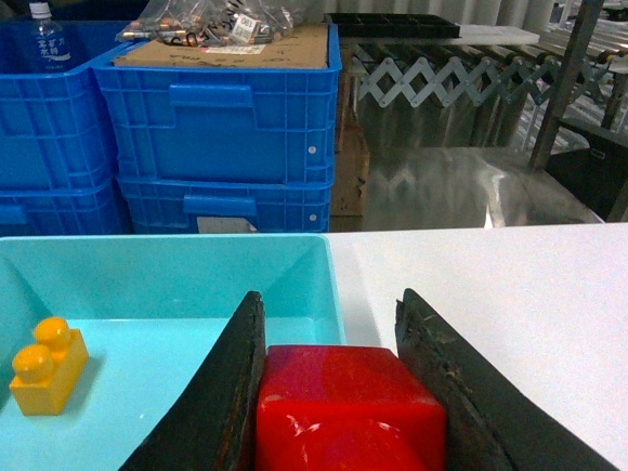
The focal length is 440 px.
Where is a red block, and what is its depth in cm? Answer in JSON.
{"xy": [338, 406], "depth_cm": 7.3}
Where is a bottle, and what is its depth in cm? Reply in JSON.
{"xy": [51, 48], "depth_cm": 81.5}
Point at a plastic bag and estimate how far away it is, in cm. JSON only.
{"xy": [191, 13], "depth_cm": 73.2}
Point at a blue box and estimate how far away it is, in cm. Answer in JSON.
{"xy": [188, 123], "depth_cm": 58.2}
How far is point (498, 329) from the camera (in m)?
0.45
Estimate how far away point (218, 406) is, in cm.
6.5
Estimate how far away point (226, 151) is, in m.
0.60
